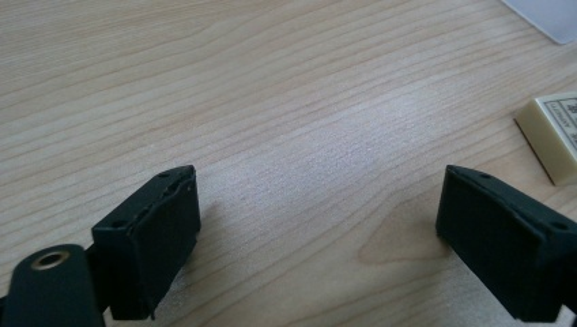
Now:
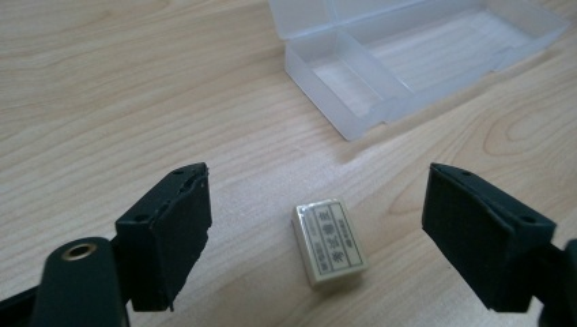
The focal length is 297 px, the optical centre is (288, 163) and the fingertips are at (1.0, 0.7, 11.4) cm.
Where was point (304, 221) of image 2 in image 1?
[550, 113]
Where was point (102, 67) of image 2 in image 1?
out of view
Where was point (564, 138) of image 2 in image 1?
out of view
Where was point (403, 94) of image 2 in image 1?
out of view
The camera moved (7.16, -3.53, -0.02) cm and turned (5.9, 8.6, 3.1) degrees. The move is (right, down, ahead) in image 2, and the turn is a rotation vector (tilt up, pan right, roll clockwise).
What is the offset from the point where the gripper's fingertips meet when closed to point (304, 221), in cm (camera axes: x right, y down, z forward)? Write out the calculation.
Same point in image 1: (550, 113)
Lens distortion: small
Without the rotation = (550, 113) rotated by (-5.9, -8.6, -3.1) degrees = (475, 136)
Shift in x = 475 - 304 = 171 px
Pixels from centre = 475 - 288 = 187 px
Depth = (focal length × move right - pixels from centre × move ahead) / shift = (297 × 7.16 - 187 × (-0.02)) / 171 = (2126.52 - (-3.74)) / 171 = 2130.26 / 171 = 12.5 cm
Right of the camera = (x - centre x) × depth / focal length = (304 - 288) × 12.5 / 297 = 0.7 cm
Down from the camera = (y - centre y) × depth / focal length = (221 - 163) × 12.5 / 297 = 2.4 cm
Offset = (right, down, depth) - fingertips = (0.7, 2.4, 12.5) - (1.0, 0.7, 11.4) = (-0.3, 1.7, 1.1) cm
Between the fingers? no
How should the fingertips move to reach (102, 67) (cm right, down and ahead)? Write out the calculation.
Same point in image 1: out of view, so can't triangulate
Estimated depth ≈ 18.1 cm
Right of the camera ≈ -11.5 cm
Down from the camera ≈ -5.9 cm
Offset = (right, down, depth) - fingertips = (-11.5, -5.9, 18.1) - (1.0, 0.7, 11.4) = (-12.5, -6.6, 6.7) cm
Between the fingers? no
